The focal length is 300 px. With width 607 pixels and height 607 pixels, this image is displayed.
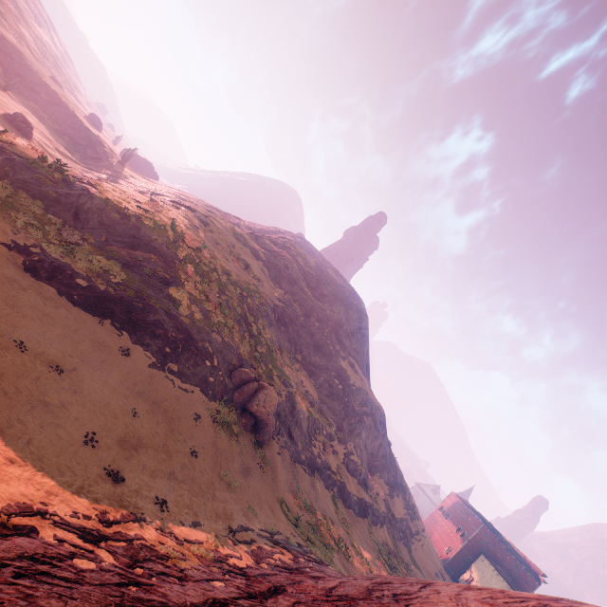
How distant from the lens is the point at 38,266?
49.2 feet

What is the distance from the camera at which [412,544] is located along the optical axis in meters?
41.6

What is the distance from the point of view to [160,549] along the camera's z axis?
8.35m

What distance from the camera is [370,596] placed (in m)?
9.59

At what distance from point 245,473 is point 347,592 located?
10.0 meters

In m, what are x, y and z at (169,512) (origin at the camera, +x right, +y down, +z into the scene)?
(-4.65, 7.25, 10.52)

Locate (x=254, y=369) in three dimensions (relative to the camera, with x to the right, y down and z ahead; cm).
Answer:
(-421, 568, 2617)

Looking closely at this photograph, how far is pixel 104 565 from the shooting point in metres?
6.45

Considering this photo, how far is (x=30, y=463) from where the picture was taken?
8250mm

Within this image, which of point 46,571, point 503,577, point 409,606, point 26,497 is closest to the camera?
point 46,571

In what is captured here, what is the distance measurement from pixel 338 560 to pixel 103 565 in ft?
62.2

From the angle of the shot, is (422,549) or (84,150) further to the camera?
(84,150)

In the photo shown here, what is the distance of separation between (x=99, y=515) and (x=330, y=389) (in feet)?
111

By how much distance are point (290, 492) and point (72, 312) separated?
59.6ft

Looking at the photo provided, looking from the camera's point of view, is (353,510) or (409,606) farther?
(353,510)

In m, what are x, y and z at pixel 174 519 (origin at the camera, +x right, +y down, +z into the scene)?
(-4.41, 7.40, 10.41)

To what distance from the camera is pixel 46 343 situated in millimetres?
12367

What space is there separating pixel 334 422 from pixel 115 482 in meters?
30.1

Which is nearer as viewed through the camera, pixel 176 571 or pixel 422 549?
pixel 176 571

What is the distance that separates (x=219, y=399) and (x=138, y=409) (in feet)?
22.5

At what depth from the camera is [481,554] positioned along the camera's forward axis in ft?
174

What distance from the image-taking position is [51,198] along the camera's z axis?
60.0 feet

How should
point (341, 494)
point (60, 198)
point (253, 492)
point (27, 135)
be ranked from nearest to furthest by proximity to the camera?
point (253, 492) < point (60, 198) < point (341, 494) < point (27, 135)
